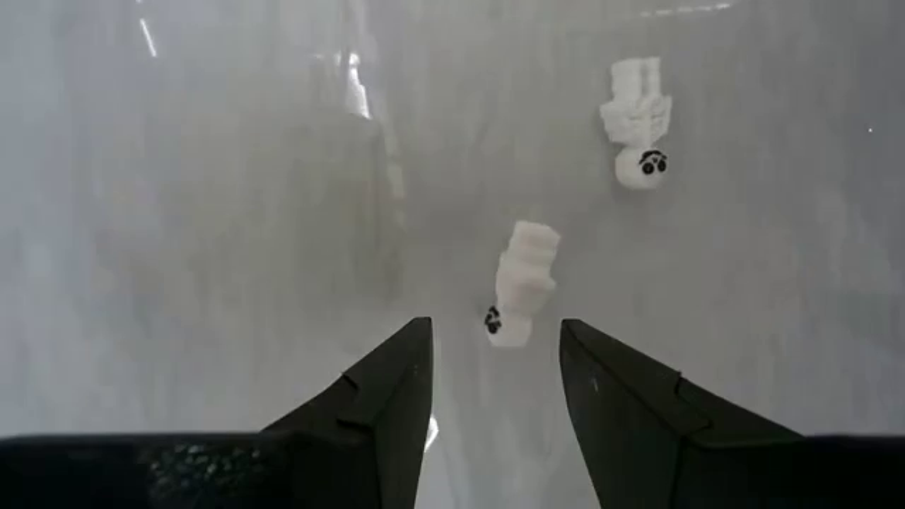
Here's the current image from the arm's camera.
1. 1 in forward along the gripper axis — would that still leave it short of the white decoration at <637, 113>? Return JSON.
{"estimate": true}
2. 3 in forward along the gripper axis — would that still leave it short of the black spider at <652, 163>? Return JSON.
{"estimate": false}
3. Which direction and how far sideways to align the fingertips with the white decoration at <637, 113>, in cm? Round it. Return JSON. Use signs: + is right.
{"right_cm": 4}
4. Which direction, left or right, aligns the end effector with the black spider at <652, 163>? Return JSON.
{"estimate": "right"}
